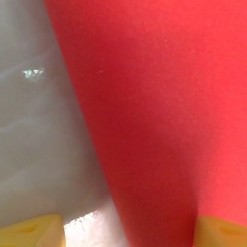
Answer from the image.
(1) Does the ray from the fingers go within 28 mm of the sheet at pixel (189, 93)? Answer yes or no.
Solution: No.
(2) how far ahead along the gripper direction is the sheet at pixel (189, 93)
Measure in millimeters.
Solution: 29 mm more.
